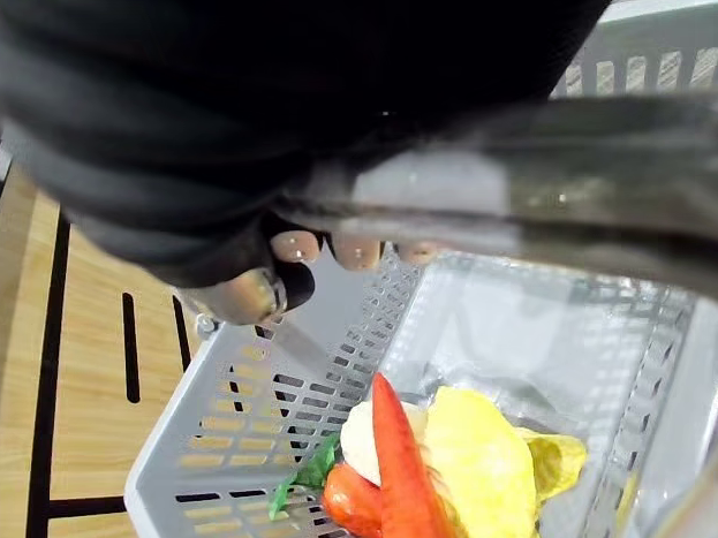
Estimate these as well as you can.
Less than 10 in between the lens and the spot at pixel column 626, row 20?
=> yes
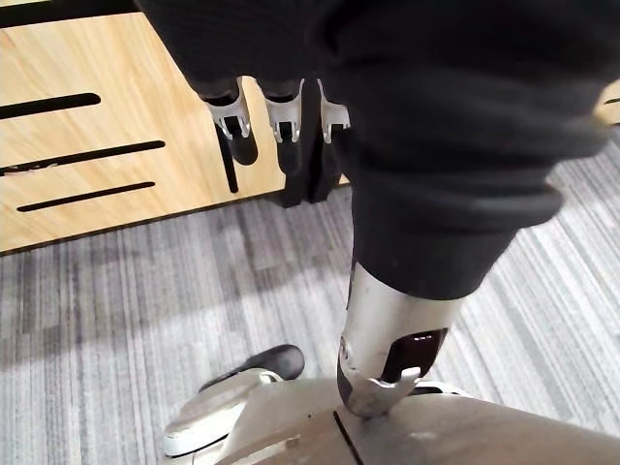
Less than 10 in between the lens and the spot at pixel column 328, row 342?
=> no
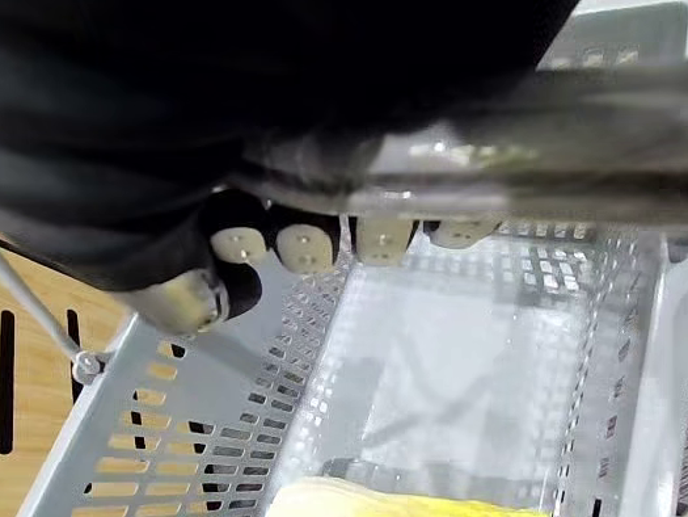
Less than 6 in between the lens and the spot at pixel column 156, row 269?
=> yes
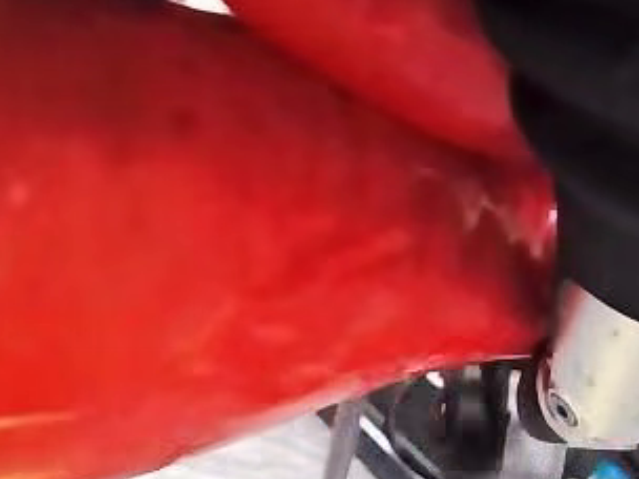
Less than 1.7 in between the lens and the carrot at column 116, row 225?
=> no
